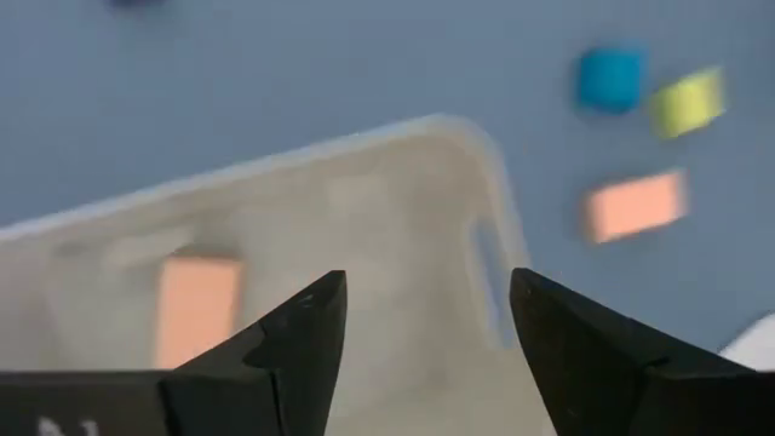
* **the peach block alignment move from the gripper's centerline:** left 0.087 metres and down 0.030 metres
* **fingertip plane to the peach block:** 0.038 metres
